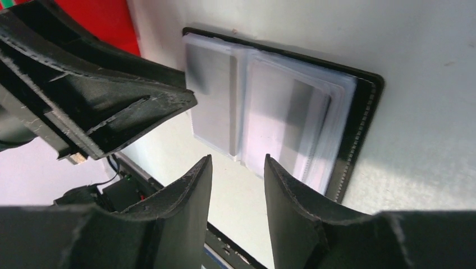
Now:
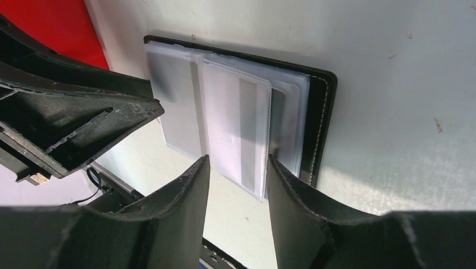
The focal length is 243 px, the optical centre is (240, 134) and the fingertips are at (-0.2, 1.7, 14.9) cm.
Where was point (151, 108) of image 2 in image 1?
[185, 99]
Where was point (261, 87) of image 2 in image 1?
[304, 86]
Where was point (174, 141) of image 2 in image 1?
[202, 133]
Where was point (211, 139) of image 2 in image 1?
[246, 134]
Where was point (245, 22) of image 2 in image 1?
[291, 20]
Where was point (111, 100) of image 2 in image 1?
[150, 88]
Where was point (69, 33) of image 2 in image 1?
[108, 20]
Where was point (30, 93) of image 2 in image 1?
[78, 76]
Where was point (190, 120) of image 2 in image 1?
[221, 113]
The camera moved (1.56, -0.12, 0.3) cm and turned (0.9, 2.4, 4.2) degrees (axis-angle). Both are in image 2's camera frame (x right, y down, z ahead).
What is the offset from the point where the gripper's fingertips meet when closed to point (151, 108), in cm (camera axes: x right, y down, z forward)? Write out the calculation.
In image 1: (185, 99)
Lens distortion: small
Without the rotation = (185, 99) rotated by (-0.9, -2.4, -4.2) degrees = (172, 107)
Shift in x = 172 - 151 = 21 px
Pixels from centre = 172 - 240 = -68 px
Depth = (focal length * move right - pixels from centre * move ahead) / shift = (243 * 1.56 - (-68) * 0.3) / 21 = (379.08 - (-20.4)) / 21 = 399.48 / 21 = 19.0 cm
Right of the camera = (x - centre x) * depth / focal length = (151 - 240) * 19.0 / 243 = -7.0 cm
Down from the camera = (y - centre y) * depth / focal length = (108 - 134) * 19.0 / 243 = -2.0 cm
From the fingertips = (right, down, depth) - fingertips = (-7.0, -2.0, 19.0) - (-0.2, 1.7, 14.9) = (-6.8, -3.7, 4.1) cm
Between the fingers? no
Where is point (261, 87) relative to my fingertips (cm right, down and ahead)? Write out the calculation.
In image 1: (304, 86)
Lens distortion: small
Without the rotation = (304, 86) rotated by (-0.9, -2.4, -4.2) degrees = (290, 86)
Shift in x = 290 - 261 = 29 px
Pixels from centre = 290 - 240 = 50 px
Depth = (focal length * move right - pixels from centre * move ahead) / shift = (243 * 1.56 - 50 * 0.3) / 29 = (379.08 - 15) / 29 = 364.08 / 29 = 12.6 cm
Right of the camera = (x - centre x) * depth / focal length = (261 - 240) * 12.6 / 243 = 1.1 cm
Down from the camera = (y - centre y) * depth / focal length = (87 - 134) * 12.6 / 243 = -2.4 cm
From the fingertips = (right, down, depth) - fingertips = (1.1, -2.4, 12.6) - (-0.2, 1.7, 14.9) = (1.3, -4.1, -2.3) cm
Between the fingers? no
